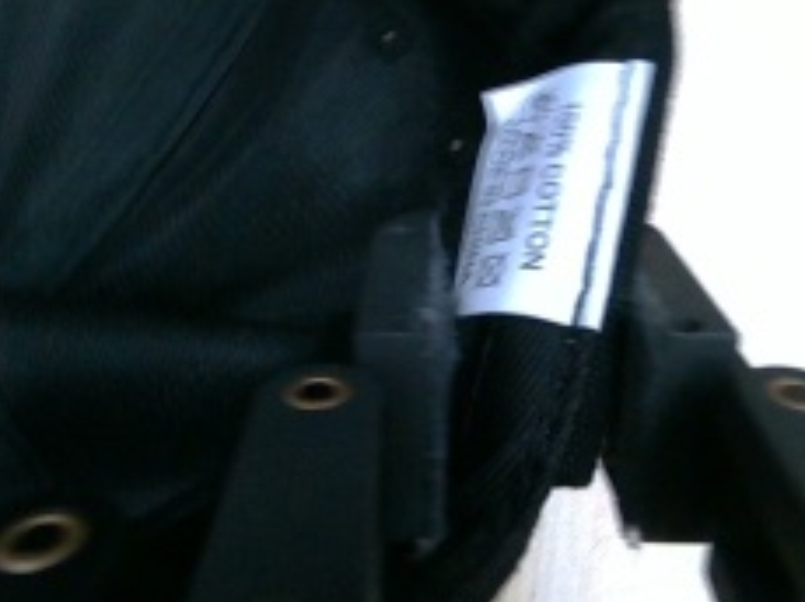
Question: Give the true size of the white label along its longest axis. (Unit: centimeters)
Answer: 3 cm

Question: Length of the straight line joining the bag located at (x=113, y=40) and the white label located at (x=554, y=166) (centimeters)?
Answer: 10 cm

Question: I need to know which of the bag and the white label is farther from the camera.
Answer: the bag

